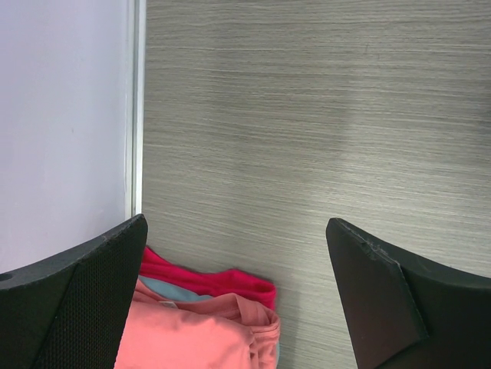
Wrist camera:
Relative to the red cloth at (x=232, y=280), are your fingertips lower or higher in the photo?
In the photo, the fingertips appear higher than the red cloth at (x=232, y=280).
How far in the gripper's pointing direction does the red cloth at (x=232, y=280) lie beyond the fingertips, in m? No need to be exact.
About 0.07 metres.
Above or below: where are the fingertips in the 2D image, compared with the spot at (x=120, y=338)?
In the 2D image, the fingertips are above the spot at (x=120, y=338).
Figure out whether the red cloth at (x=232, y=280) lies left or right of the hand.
Confirmed: left.
